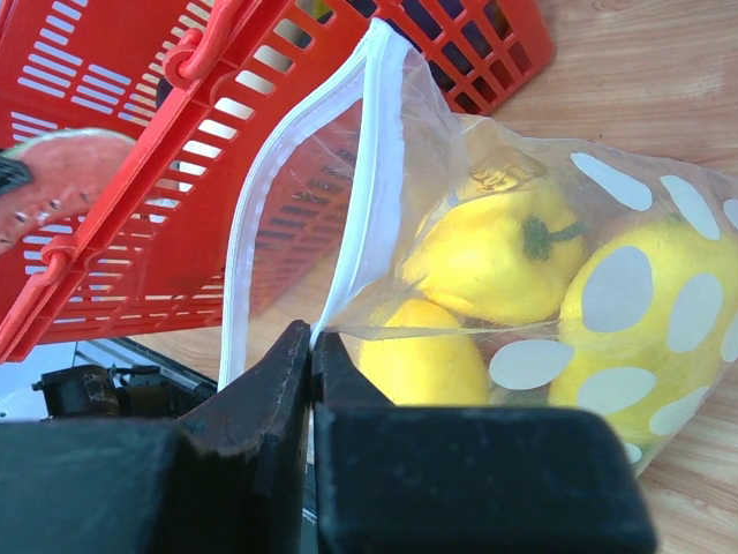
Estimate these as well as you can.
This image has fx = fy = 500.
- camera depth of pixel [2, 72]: 45 cm.
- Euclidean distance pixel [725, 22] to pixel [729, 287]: 21 cm.
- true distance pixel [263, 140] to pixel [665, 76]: 25 cm.
